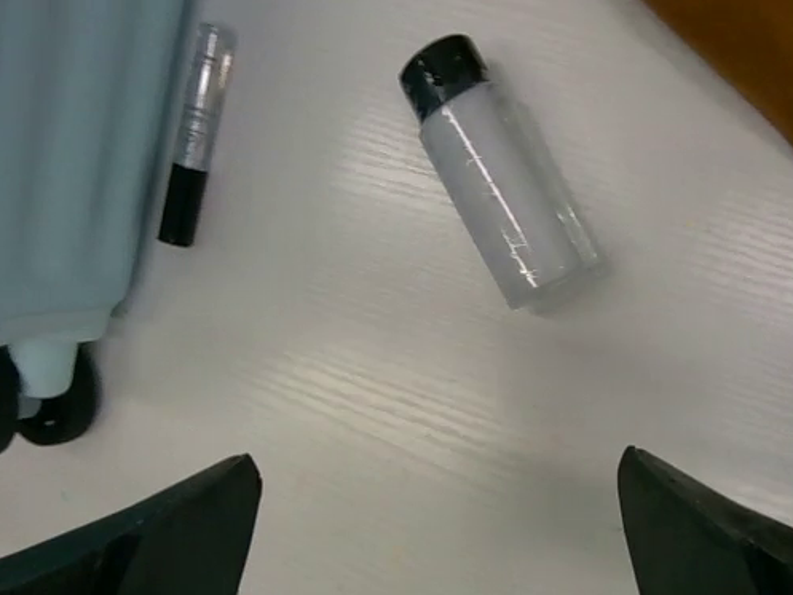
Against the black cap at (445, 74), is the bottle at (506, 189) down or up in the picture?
Down
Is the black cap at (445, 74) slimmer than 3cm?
Yes
